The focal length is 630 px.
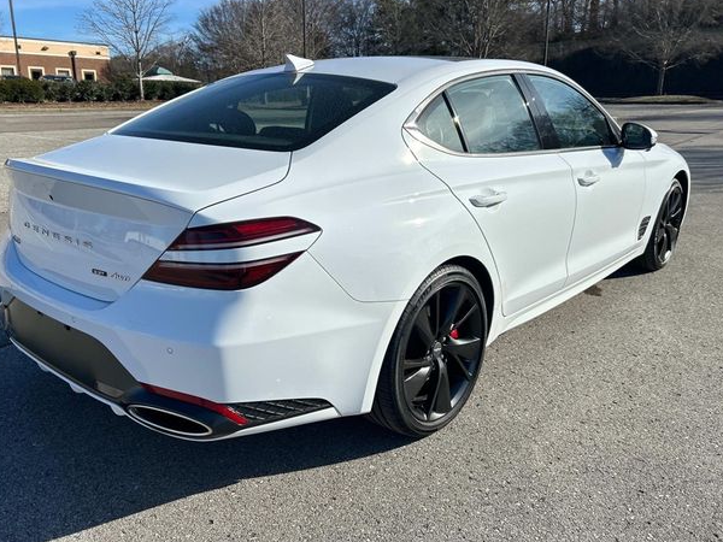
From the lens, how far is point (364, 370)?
2398 mm

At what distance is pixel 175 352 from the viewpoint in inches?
80.5

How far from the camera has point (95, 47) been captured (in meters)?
79.3

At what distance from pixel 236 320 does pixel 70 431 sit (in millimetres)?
1339

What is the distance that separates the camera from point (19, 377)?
329 cm

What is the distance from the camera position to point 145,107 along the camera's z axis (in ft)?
115

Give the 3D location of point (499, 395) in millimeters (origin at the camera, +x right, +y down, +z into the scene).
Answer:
(710, 642, 3253)

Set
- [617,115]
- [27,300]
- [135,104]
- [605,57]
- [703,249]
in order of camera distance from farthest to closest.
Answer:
1. [605,57]
2. [135,104]
3. [617,115]
4. [703,249]
5. [27,300]

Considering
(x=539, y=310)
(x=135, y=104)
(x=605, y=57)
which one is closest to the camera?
(x=539, y=310)

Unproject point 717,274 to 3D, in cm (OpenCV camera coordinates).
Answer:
(295, 3, 526)

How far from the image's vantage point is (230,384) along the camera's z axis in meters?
2.08

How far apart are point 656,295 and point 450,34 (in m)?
42.2

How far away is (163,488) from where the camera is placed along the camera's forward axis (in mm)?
2490

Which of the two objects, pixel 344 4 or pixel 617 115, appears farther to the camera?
pixel 344 4

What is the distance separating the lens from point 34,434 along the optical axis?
9.20 feet

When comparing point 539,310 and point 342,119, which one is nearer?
point 342,119

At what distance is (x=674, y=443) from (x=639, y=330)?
1381 millimetres

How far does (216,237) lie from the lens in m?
2.01

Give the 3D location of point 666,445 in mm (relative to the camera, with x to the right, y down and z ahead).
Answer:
(1362, 777, 2830)

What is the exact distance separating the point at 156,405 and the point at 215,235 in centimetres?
63

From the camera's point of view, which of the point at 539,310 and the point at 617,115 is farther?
the point at 617,115

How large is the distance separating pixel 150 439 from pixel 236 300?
1154 mm

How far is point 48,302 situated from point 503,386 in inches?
87.6
